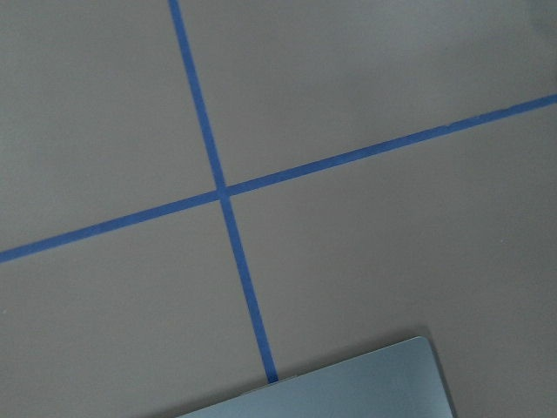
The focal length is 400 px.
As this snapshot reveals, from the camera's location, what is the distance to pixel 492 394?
1.215 ft

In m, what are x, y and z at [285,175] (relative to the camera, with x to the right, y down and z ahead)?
(0.007, -0.034, 0.378)

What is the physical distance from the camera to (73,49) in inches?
15.01

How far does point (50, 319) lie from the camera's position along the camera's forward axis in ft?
1.214

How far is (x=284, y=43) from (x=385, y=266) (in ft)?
0.762

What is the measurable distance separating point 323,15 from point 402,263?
248mm

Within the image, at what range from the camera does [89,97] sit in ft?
1.243

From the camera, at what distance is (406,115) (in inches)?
15.10

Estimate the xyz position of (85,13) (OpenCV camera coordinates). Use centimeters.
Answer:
(-18.4, -18.8, 38.3)

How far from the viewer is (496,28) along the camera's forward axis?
39.0 centimetres

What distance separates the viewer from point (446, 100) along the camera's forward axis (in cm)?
38.5

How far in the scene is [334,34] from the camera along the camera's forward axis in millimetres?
388

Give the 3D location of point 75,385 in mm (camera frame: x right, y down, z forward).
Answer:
(-185, 158, 368)

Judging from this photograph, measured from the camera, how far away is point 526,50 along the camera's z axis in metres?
0.389

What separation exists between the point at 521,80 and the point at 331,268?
0.257 m

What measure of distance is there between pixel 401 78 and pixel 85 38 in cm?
30.2

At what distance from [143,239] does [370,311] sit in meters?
0.220

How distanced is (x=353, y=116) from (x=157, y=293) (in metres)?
0.246
